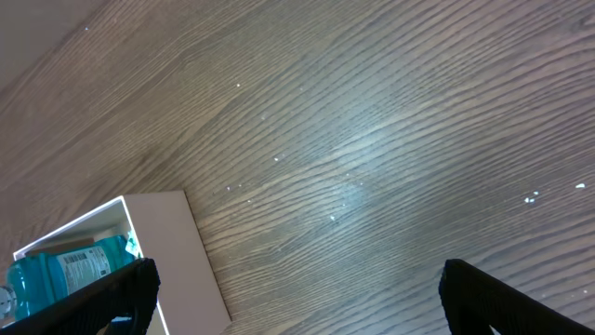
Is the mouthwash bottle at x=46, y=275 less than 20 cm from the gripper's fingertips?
no
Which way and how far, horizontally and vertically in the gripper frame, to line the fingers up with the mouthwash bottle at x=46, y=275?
The gripper should go 27.5 cm to the left and 17.6 cm down.
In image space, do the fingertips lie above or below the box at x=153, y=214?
In the photo, the fingertips are below the box at x=153, y=214.
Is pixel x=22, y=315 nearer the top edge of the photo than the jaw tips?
No.
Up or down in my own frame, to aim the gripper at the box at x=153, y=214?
In the gripper's frame, the vertical direction toward the box at x=153, y=214 is down.
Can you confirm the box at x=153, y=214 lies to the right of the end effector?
no
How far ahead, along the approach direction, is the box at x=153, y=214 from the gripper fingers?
The box at x=153, y=214 is 21.7 cm ahead.
